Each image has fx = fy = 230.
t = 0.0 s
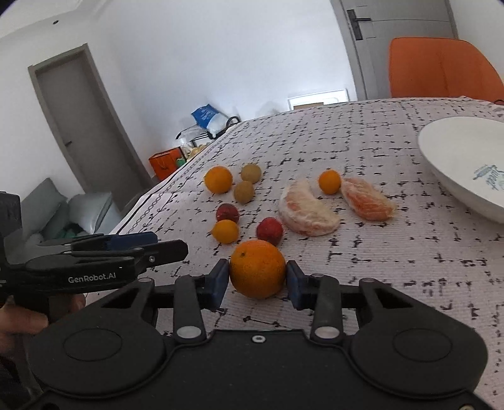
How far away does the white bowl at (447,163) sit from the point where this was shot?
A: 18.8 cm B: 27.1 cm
A
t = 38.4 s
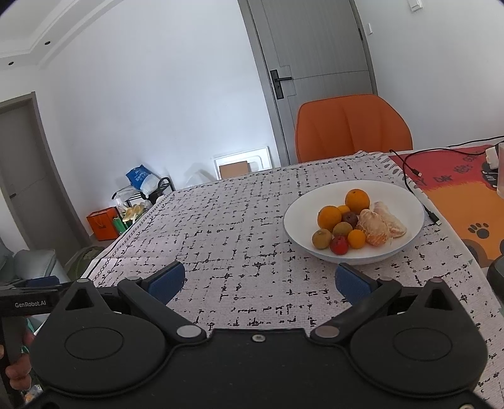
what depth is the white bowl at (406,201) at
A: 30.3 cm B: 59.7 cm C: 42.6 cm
A
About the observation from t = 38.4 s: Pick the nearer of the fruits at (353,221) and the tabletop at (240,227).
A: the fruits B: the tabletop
A
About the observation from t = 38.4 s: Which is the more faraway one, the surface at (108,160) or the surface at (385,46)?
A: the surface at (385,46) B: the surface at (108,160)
B
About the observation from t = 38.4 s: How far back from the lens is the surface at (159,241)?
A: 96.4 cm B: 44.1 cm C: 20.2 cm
B
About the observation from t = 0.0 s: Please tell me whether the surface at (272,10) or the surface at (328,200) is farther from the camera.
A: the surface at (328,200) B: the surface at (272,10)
B
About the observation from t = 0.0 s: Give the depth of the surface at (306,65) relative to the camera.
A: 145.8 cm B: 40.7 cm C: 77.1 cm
A
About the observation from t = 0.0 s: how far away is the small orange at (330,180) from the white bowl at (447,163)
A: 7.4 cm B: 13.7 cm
B
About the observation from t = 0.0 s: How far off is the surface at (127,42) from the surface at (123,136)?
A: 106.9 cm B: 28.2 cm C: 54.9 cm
A
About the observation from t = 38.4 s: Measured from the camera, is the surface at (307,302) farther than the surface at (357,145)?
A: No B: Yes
A
